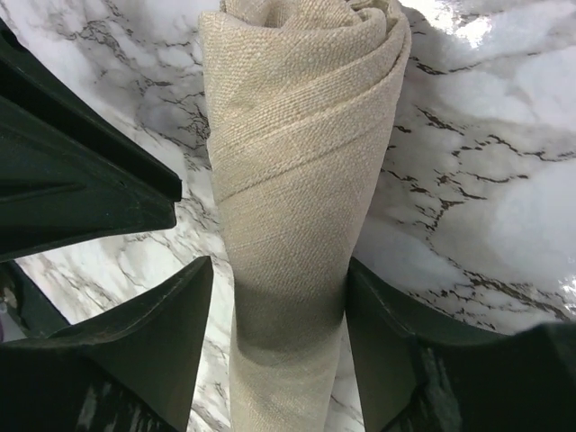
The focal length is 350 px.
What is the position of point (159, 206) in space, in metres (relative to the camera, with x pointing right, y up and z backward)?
(-0.051, 0.004, -0.138)

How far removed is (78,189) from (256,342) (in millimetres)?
86

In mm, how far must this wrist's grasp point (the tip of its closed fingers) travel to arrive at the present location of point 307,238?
45

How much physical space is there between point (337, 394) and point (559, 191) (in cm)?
13.8

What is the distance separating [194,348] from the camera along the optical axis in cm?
12.2

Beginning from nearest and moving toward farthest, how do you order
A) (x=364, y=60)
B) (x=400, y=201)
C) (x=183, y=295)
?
(x=364, y=60), (x=183, y=295), (x=400, y=201)

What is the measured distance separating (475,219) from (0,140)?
0.155 meters

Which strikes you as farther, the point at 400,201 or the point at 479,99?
the point at 400,201

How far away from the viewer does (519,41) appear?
9.7 centimetres

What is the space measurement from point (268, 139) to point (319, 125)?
1.4 centimetres

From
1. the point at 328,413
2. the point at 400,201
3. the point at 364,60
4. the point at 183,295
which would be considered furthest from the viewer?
the point at 328,413

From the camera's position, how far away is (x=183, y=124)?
18.1 centimetres

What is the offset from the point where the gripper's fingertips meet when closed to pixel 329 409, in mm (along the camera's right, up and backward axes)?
(27, -84, -40)

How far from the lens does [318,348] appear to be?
13.2cm

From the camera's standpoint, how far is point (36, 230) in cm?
13.2

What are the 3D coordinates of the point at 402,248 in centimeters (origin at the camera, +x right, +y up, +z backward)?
(4.3, -1.2, -13.6)

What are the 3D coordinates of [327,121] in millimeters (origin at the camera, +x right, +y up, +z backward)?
(10, 25, -92)

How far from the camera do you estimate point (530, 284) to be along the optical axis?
115 millimetres

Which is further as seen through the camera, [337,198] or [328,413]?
[328,413]

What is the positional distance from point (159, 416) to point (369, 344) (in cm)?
5.9

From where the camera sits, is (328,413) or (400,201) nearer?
(400,201)

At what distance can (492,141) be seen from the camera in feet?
0.355

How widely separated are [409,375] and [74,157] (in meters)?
0.120

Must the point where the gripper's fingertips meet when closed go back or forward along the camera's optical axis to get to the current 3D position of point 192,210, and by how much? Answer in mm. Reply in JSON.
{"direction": "forward", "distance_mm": 50}

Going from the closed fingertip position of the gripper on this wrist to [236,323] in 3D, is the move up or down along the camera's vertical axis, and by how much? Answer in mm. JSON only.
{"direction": "down", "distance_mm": 22}

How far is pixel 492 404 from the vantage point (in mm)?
45

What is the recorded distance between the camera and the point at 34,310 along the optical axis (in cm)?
42.5
